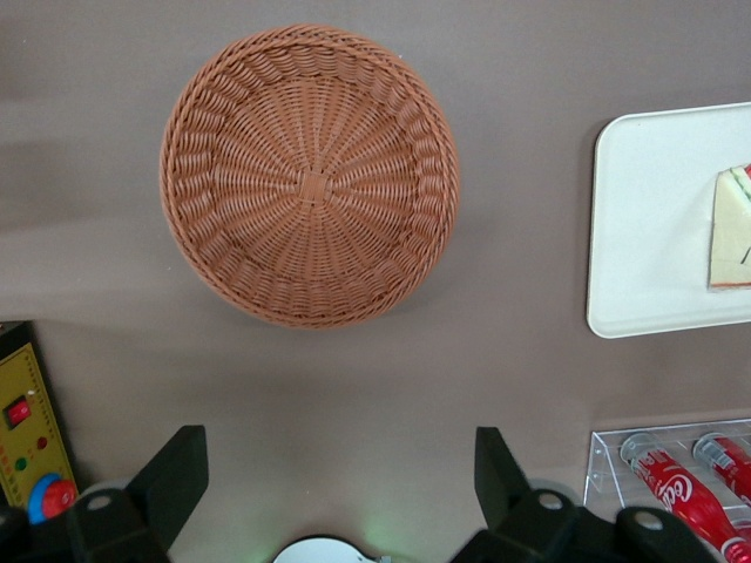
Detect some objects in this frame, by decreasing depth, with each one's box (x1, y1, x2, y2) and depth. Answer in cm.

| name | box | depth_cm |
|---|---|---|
| clear plastic bin | [584, 419, 751, 537] | 65.4 |
| red soda bottle | [692, 433, 751, 507] | 57.6 |
| yellow control box | [0, 323, 77, 523] | 52.5 |
| red soda bottle | [621, 433, 751, 563] | 52.0 |
| white rectangular tray | [588, 103, 751, 338] | 51.4 |
| brown wicker basket | [161, 25, 459, 328] | 47.9 |

